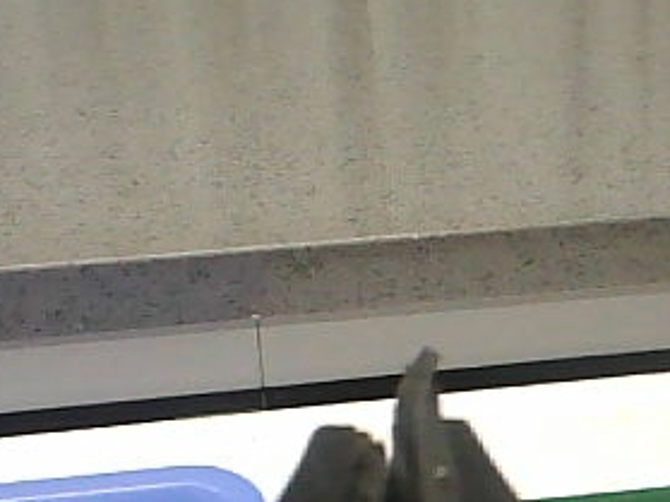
the spot at [255, 392] z-depth (cm)	61.7
Distance (the spot at [582, 294], the spot at [255, 392]) (cm)	17.6
depth of the spot at [534, 255] (cm)	57.7
the spot at [303, 325] depth (from camera) (cm)	59.2
depth to the spot at [404, 238] (cm)	57.0
lens-to-spot at [6, 202] distance (cm)	63.6
